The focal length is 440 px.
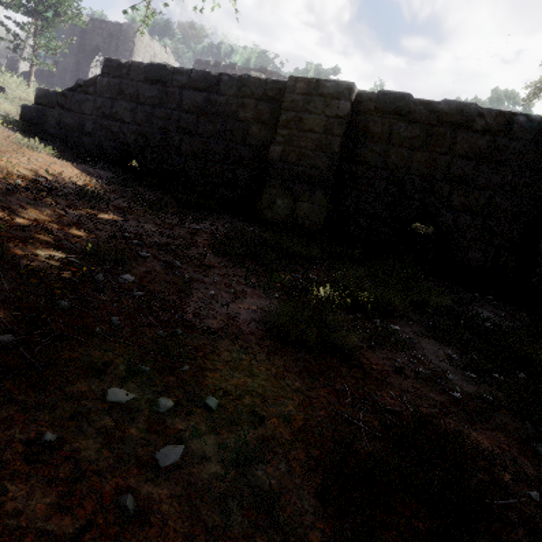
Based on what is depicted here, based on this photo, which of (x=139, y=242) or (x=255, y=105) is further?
(x=255, y=105)

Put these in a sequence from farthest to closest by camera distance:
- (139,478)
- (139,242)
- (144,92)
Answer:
1. (144,92)
2. (139,242)
3. (139,478)

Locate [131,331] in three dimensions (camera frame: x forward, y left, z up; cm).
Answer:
(298, 94, -40)

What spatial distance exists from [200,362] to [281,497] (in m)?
1.11

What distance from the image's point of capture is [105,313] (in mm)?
3098

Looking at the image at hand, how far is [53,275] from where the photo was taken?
3.37 meters

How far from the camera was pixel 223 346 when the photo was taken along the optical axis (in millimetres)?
3203

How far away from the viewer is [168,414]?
228cm

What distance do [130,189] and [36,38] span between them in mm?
18105

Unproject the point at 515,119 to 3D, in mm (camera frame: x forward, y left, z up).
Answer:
(7479, -4234, 2643)

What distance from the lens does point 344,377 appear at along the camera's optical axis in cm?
330

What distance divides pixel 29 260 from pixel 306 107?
6.33 m

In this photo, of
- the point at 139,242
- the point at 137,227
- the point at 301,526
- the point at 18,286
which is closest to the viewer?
the point at 301,526

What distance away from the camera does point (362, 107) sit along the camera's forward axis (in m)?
8.26

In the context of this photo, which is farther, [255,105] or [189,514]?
[255,105]

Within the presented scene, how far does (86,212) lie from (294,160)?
4.28 m

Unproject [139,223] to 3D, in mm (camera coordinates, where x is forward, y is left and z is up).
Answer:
(5890, 1779, 663)

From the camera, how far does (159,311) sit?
3.39 m

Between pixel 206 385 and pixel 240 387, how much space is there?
0.78 ft

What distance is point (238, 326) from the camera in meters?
3.61

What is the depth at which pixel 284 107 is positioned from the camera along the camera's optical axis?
838cm

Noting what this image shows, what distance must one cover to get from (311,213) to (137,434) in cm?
676

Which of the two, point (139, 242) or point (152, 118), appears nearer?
point (139, 242)
